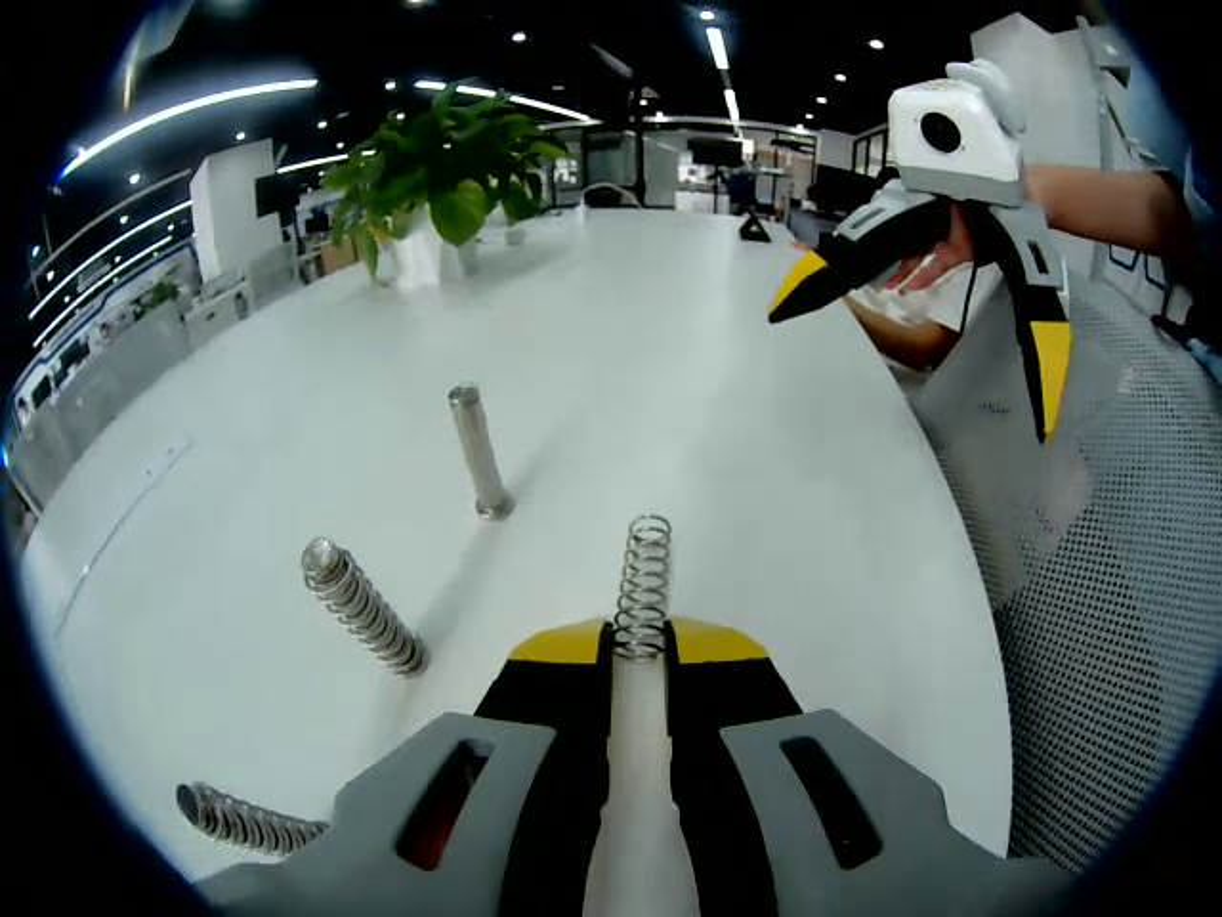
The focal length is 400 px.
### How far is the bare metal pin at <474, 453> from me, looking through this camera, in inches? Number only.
6

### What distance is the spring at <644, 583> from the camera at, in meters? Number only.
0.14

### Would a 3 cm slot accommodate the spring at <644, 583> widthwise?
yes

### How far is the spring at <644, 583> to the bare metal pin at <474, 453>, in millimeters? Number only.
80

